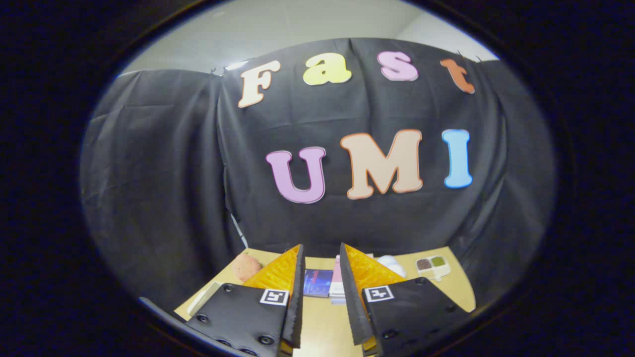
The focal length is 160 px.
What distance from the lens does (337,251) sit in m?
0.872

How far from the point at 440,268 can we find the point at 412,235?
27.0 cm

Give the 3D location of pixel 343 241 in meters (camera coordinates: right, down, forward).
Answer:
(0.116, 0.348, 0.828)

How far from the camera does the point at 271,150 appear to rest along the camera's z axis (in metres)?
0.814

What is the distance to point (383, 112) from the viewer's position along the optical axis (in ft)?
2.063

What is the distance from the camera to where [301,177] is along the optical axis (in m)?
0.801

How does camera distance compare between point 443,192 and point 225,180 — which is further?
point 225,180

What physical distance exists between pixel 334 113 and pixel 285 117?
253mm

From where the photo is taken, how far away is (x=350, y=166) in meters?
0.715

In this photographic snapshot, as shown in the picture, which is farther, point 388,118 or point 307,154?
point 307,154

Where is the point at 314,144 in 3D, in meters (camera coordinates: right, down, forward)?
(-0.034, -0.220, 0.738)

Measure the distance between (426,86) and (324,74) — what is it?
0.538m

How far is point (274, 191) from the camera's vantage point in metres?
0.875

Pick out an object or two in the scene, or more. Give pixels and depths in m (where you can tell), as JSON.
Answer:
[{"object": "table", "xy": [322, 322]}, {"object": "round brownish ball", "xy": [246, 266], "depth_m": 0.587}, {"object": "small white tray", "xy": [432, 267], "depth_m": 0.504}]

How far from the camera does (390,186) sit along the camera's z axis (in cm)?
68.7

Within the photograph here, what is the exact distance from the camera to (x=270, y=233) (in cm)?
94.7

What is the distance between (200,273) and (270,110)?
45.37 inches

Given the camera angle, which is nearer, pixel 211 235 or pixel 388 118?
pixel 388 118
